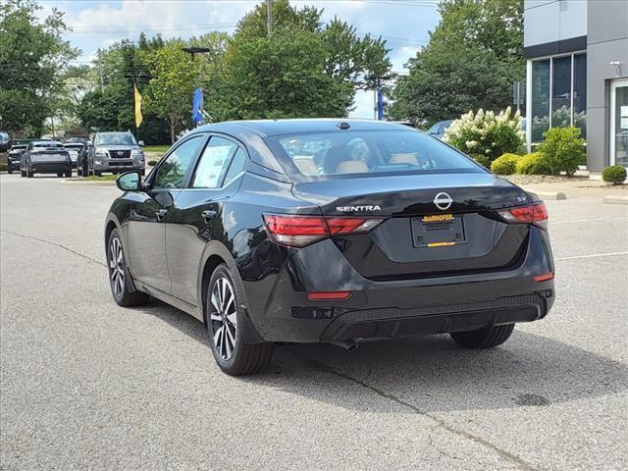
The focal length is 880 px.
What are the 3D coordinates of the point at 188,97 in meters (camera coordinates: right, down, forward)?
(-11.13, -12.26, 78.50)

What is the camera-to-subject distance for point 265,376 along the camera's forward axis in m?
5.68

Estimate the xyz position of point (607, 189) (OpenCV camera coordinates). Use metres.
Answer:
(6.76, -1.05, 20.31)

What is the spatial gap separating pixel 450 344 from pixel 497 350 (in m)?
0.36

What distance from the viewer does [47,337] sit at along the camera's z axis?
23.3 feet

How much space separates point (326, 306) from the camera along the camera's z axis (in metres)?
4.94

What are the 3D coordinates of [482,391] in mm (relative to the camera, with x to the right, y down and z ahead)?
(985, 911, 5168)

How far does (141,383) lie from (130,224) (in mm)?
2384

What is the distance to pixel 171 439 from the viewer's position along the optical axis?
4.54 meters

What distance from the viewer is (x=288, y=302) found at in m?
5.02

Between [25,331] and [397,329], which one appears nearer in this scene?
[397,329]

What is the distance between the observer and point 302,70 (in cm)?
5241

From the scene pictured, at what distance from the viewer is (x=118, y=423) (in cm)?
484

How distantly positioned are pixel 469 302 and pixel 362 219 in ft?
2.63

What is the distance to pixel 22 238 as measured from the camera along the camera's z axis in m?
14.7

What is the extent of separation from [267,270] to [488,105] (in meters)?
60.8

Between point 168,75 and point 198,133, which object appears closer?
point 198,133

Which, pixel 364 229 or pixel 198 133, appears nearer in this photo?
pixel 364 229

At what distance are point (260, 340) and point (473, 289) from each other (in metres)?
1.31

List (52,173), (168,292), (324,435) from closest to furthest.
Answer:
(324,435)
(168,292)
(52,173)

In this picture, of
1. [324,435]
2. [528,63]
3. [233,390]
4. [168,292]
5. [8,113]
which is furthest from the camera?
[8,113]

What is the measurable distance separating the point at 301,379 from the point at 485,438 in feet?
5.13

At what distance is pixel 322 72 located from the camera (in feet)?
183
